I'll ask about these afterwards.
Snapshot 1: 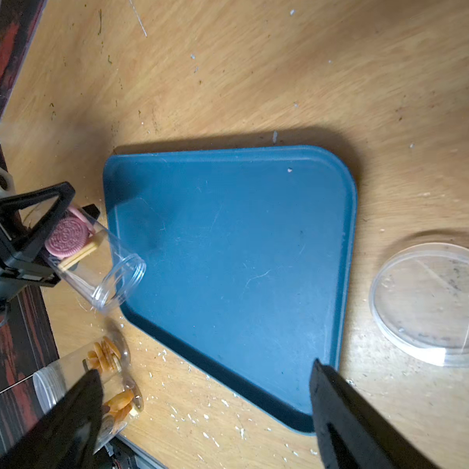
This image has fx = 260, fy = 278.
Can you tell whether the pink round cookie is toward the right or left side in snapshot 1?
left
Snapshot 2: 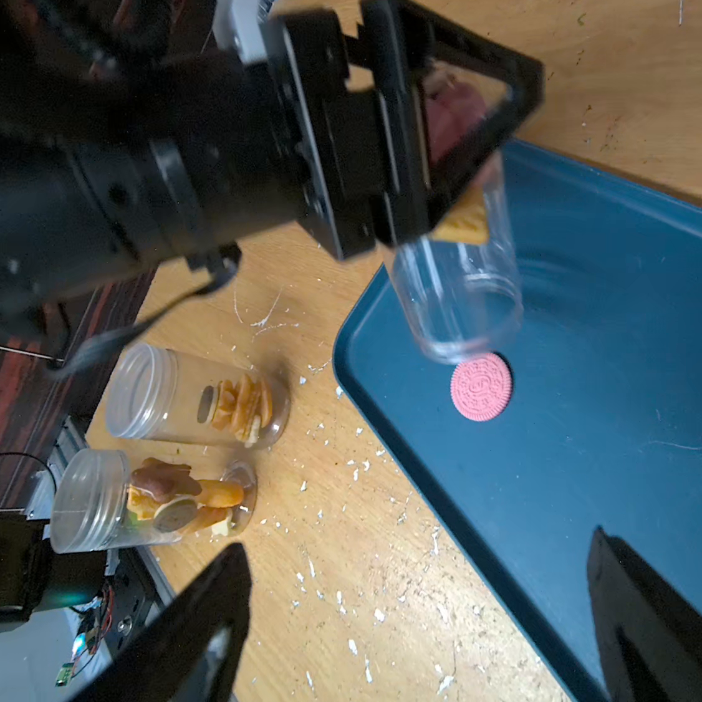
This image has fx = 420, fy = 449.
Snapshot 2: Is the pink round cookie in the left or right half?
right
